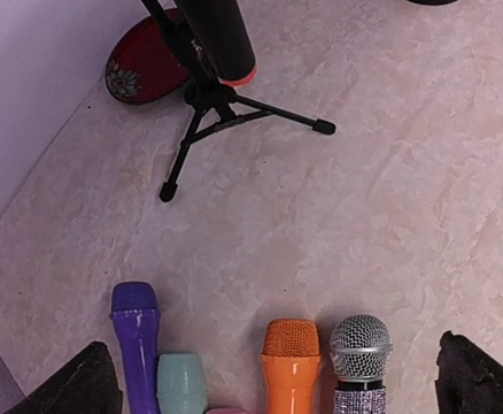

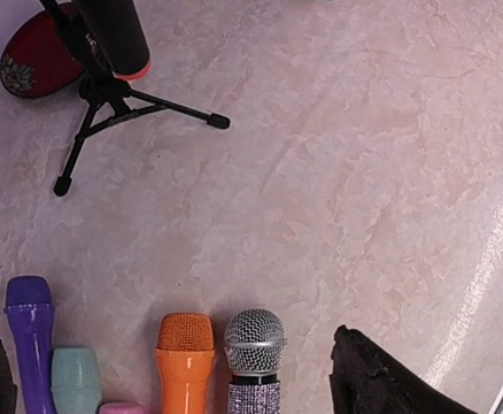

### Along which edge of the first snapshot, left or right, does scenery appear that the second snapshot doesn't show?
Left.

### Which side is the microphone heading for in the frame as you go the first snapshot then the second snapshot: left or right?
Left.

